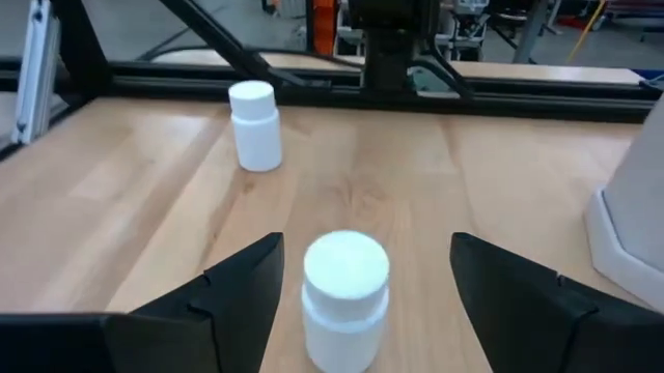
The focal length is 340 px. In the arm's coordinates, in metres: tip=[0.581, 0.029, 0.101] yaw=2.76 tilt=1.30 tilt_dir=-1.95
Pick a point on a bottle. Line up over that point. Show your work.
Bottle: pixel (347, 262)
Going straight down, the gripper lands at: (360, 314)
Gap right in the picture ~ -0.005 m
Gap up in the picture ~ 0.016 m
Picture right, in the arm's axes = (cos(yaw), sin(yaw)) = (cos(2.76), sin(2.76)) = (-0.928, 0.372)
Picture up, in the arm's axes = (-sin(yaw), cos(yaw)) = (-0.372, -0.928)
Move = gap right * picture right + gap up * picture up = -0.005 * (-0.928, 0.372) + 0.016 * (-0.372, -0.928) = (-0.001, -0.017) m
Goal = tip + move = (0.581, 0.029) + (-0.001, -0.017) = (0.580, 0.012) m
Distance to move = sqrt((-0.001)**2 + (-0.017)**2) = 0.017 m
Lined up before the move (within 0.02 m)? 0.017 < 0.02, so yes
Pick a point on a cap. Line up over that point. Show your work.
Cap: pixel (252, 92)
Going straight down, the gripper lands at: (360, 314)
Gap right in the picture ~ -0.076 m
Gap up in the picture ~ 0.183 m
Picture right, in the arm's axes = (cos(yaw), sin(yaw)) = (cos(2.76), sin(2.76)) = (-0.928, 0.372)
Picture up, in the arm's axes = (-sin(yaw), cos(yaw)) = (-0.372, -0.928)
Move = gap right * picture right + gap up * picture up = -0.076 * (-0.928, 0.372) + 0.183 * (-0.372, -0.928) = (0.002, -0.198) m
Goal = tip + move = (0.581, 0.029) + (0.002, -0.198) = (0.583, -0.169) m
Distance to move = sqrt(0.002**2 + (-0.198)**2) = 0.198 m
Lined up before the move (within 0.02 m)? 0.198 >= 0.02, so no
